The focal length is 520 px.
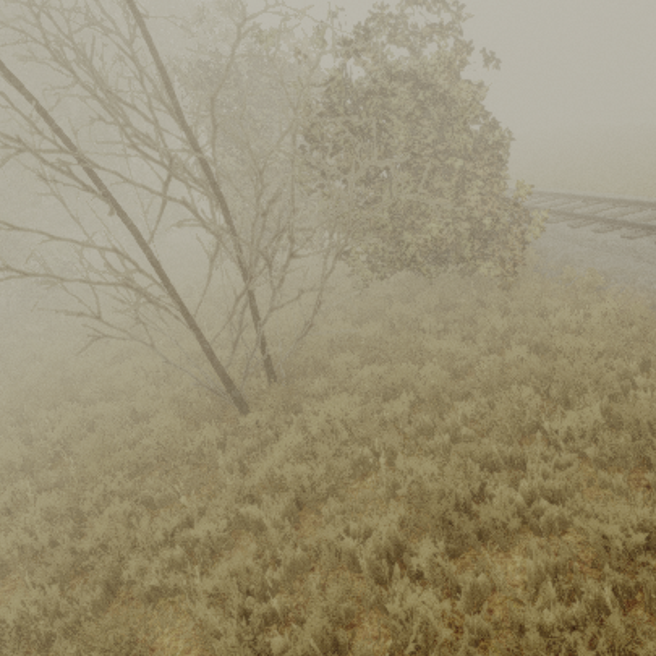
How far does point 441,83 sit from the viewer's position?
8811mm

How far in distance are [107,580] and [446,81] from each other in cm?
870

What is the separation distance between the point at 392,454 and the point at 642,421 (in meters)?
2.89

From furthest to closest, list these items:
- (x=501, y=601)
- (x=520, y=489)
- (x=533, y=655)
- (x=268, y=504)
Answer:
(x=268, y=504), (x=520, y=489), (x=501, y=601), (x=533, y=655)

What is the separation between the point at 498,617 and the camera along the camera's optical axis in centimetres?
411

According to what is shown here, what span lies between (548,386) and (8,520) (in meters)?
6.54

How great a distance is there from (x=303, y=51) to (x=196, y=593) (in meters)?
12.5

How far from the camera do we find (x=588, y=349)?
7017 mm

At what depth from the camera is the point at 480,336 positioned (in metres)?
8.37

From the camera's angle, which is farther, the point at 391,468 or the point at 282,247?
the point at 282,247

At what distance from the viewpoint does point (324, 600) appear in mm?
4657

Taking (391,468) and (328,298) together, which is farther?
(328,298)

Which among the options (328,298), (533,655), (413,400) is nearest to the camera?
(533,655)

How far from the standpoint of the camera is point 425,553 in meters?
4.53

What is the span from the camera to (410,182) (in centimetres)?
870

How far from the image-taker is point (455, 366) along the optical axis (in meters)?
7.73

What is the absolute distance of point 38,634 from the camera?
520cm

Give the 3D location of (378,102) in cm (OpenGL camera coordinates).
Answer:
(85, 371, -817)

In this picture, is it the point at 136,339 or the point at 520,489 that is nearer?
the point at 520,489

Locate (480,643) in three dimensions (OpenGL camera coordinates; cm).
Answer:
(120, -240, -411)

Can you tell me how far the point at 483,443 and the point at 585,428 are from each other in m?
1.11

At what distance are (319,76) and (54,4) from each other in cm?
1074

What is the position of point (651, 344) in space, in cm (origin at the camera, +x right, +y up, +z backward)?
(484, -23, -730)
